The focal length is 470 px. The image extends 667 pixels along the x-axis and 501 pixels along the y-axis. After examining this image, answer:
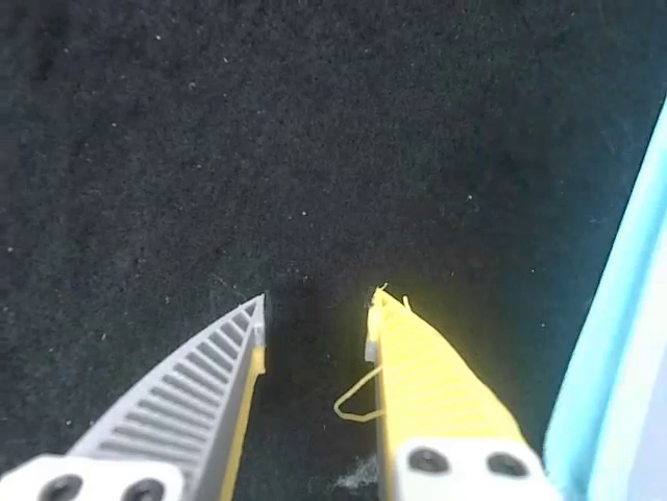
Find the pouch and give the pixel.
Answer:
[625, 314]

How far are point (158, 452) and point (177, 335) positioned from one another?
0.058 metres

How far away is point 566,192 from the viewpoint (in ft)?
0.501

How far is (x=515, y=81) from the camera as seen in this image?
15.1 centimetres

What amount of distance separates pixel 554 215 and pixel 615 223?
22 millimetres

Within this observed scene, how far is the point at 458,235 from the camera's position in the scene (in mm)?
146

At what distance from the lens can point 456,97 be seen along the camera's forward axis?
14.7 centimetres

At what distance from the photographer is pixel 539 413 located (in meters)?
0.148

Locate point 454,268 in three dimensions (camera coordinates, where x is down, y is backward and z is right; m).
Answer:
(0.007, -0.145, 0.041)

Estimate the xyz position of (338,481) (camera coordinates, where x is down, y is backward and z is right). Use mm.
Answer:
(68, -136, 5)

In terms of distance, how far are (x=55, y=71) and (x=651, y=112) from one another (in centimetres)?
18.5

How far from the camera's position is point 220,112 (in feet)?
0.444

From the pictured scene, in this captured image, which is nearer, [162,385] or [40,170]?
[162,385]

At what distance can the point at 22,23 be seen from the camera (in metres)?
0.129

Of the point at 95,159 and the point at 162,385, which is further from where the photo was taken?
the point at 95,159

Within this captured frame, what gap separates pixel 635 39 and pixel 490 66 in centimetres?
5.4

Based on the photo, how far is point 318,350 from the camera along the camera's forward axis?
13.7cm

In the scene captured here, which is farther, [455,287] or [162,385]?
[455,287]
